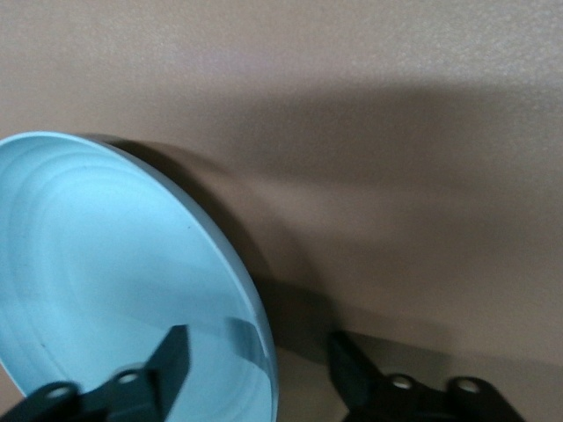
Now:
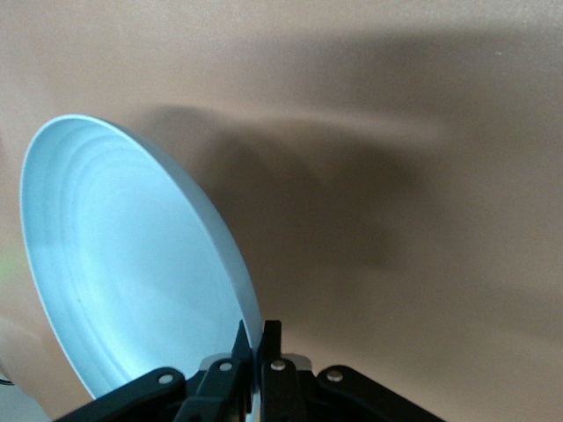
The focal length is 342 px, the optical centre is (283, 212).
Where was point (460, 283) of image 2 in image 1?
[337, 275]
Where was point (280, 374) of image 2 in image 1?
on the gripper
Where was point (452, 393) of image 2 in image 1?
out of view
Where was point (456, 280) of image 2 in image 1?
[332, 270]
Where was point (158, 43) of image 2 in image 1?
out of view
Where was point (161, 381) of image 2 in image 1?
on the gripper
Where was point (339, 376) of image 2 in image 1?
on the gripper
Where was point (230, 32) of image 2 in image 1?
out of view
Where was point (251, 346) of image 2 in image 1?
on the gripper
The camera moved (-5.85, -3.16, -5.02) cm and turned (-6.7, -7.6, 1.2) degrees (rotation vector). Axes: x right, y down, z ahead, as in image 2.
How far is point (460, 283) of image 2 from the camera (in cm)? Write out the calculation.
Same point in image 1: (337, 275)
Lens distortion: small
Corrected for the turn = (337, 275) rotated by (6.7, 7.6, -1.2) degrees = (385, 234)
Parallax in x = 385 - 460 = -75 px
Pixels from centre = 385 - 283 = 102 px
Depth = (focal length * move right - pixels from centre * move ahead) / parallax = (342 * (-5.85) - 102 * (-5.02)) / (-75) = (-2000.7 - (-512.04)) / (-75) = -1488.66 / (-75) = 19.8 cm
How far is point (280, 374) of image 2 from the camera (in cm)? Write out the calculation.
Same point in image 1: it moves with the camera, so can't triangulate
Depth by eye ≈ 11.0 cm
